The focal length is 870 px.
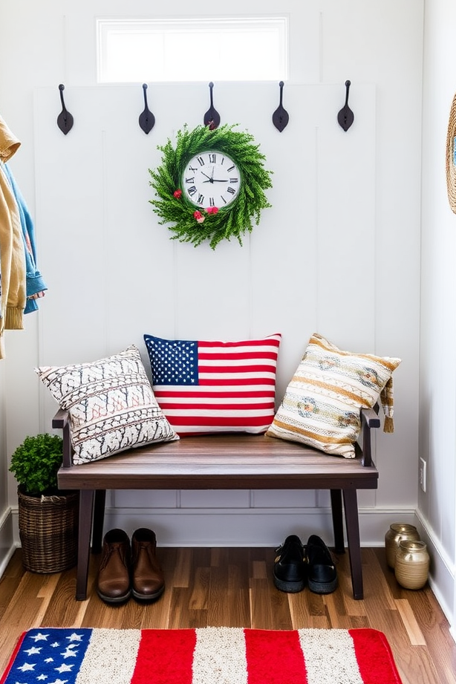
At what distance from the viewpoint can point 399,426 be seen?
12.1ft

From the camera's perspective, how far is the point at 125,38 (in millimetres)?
3628

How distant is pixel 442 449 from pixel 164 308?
1.26 m

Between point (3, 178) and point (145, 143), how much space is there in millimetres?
979

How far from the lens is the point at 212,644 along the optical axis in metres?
2.83

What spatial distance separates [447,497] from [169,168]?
1676 millimetres

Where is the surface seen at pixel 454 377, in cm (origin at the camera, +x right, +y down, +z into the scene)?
(79, 13, 307)

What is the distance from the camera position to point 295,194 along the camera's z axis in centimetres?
362

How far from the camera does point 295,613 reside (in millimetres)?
3096

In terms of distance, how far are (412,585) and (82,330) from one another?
1674 millimetres

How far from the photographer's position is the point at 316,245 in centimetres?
364

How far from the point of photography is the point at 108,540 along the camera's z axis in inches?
132

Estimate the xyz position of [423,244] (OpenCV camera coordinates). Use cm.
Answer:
(80, -40, 360)

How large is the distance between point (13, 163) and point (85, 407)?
43.2 inches

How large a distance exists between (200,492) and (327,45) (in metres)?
1.93

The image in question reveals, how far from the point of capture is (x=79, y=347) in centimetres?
366

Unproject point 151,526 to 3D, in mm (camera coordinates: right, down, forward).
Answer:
(-332, 796, 3723)

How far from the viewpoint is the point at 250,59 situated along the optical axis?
3.64 m
